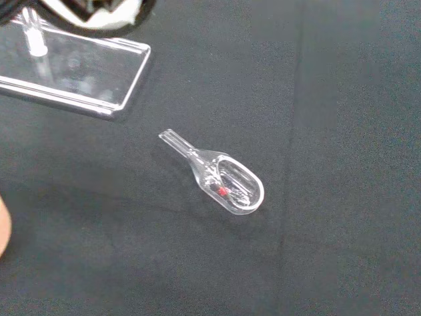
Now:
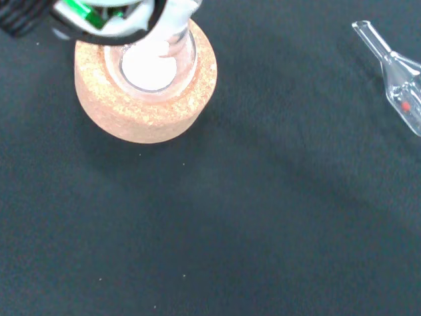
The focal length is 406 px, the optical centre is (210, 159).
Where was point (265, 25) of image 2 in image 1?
[78, 156]
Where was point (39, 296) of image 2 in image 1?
out of view
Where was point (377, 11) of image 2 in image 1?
[193, 116]
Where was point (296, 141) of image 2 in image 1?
[106, 251]
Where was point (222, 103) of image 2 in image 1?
[28, 234]
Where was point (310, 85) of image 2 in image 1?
[123, 195]
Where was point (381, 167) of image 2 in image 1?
[200, 253]
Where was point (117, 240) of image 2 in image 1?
out of view
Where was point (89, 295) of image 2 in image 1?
out of view
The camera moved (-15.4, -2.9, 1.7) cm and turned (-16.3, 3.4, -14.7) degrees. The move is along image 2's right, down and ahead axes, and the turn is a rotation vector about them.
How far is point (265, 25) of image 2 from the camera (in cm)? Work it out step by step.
In image 1: (78, 156)
Lens distortion: small
Corrected for the turn = (78, 156) rotated by (16.3, -3.4, 14.7) degrees = (64, -3)
Shift in x = 64 - 265 = -201 px
Pixels from centre = 64 - 210 = -146 px
Depth = (focal length * move right - pixels from centre * move ahead) / shift = (406 * (-15.4) - (-146) * 1.7) / (-201) = (-6252.4 - (-248.2)) / (-201) = -6004.2 / (-201) = 29.9 cm
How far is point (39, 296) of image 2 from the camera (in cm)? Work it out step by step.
In image 1: out of view, so can't triangulate
Depth by eye ≈ 19.9 cm
